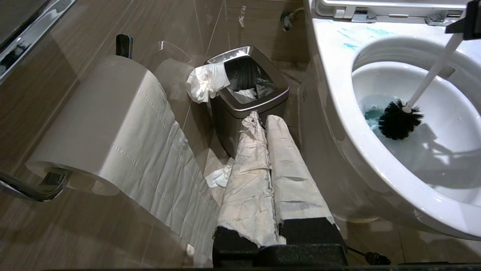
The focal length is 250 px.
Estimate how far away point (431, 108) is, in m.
0.573
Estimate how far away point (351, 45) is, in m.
0.522
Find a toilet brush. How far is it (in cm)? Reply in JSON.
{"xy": [400, 119], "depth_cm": 56.2}
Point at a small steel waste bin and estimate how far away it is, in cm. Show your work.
Position in the image: (256, 78)
Edge pixels: (212, 115), (273, 64)
Size in pixels = √((273 - 212)² + (115 - 64)²) = 80 px
Real size ≈ 21.5 cm
Depth = focal length · real size / size in pixels = 250 · 21.5 / 80 = 67.2 cm
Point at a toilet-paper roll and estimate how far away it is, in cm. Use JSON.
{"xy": [114, 139], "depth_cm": 18.3}
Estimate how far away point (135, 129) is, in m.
0.204
